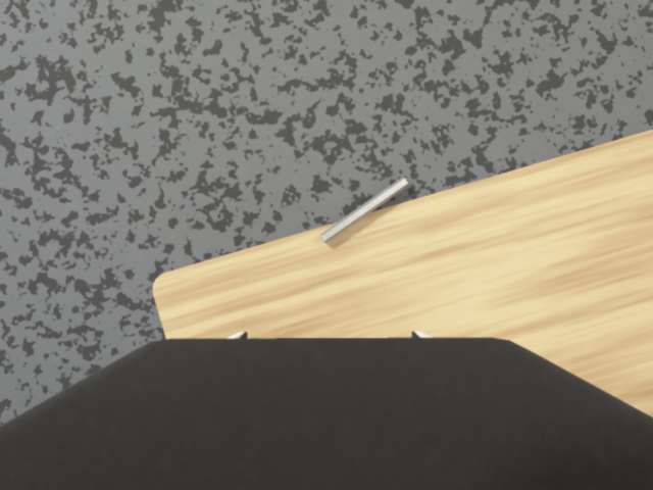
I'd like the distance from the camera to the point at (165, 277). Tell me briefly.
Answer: Somewhere near 15.4 centimeters.
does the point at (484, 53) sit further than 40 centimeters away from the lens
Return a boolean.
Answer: False
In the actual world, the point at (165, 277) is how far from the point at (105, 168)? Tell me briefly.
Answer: ~6.4 centimeters
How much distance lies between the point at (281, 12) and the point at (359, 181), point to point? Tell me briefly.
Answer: ~9.7 centimeters
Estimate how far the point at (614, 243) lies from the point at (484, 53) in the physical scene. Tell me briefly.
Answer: Around 11.9 centimeters.
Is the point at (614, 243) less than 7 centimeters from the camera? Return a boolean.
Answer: False
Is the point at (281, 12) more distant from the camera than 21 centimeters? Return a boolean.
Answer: False
